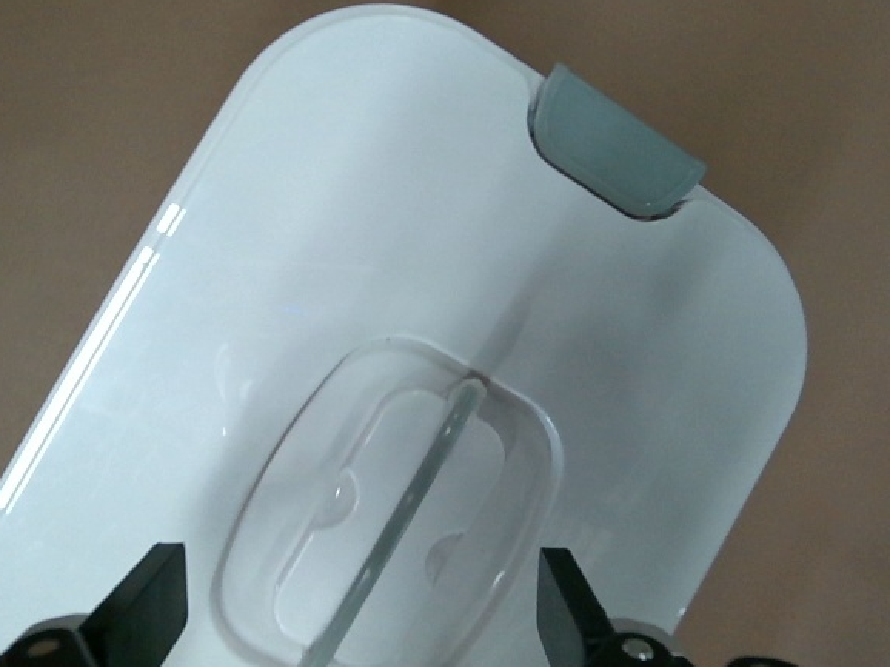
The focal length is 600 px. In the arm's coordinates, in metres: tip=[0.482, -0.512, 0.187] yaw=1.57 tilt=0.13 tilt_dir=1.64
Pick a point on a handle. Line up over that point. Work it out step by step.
Handle: at (401, 521)
Spot straight below the gripper: (355, 499)
Offset right in the picture ~ 0.016 m
Offset up in the picture ~ -0.009 m
Picture right, in the arm's axes = (cos(yaw), sin(yaw)) = (cos(1.57), sin(1.57)) = (0.001, 1.000)
Picture up, in the arm's axes = (-sin(yaw), cos(yaw)) = (-1.000, 0.001)
Move = offset right * picture right + offset up * picture up = 0.016 * (0.001, 1.000) + (-0.009) * (-1.000, 0.001) = (0.009, 0.016) m
New position = tip + move = (0.482, -0.512) + (0.009, 0.016) = (0.491, -0.496) m
Distance to move = sqrt(0.009**2 + 0.016**2) = 0.018 m
Lined up to begin with (within 0.02 m)? 0.018 < 0.02, so yes
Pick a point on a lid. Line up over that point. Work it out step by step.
Lid: at (368, 236)
Spot straight below the gripper: (355, 499)
Offset right in the picture ~ 0.007 m
Offset up in the picture ~ 0.092 m
Picture right, in the arm's axes = (cos(yaw), sin(yaw)) = (cos(1.57), sin(1.57)) = (0.001, 1.000)
Picture up, in the arm's axes = (-sin(yaw), cos(yaw)) = (-1.000, 0.001)
Move = offset right * picture right + offset up * picture up = 0.007 * (0.001, 1.000) + 0.092 * (-1.000, 0.001) = (-0.092, 0.007) m
New position = tip + move = (0.482, -0.512) + (-0.092, 0.007) = (0.390, -0.505) m
Distance to move = sqrt((-0.092)**2 + 0.007**2) = 0.092 m
Lined up to begin with (within 0.02 m)? 0.092 >= 0.02, so no
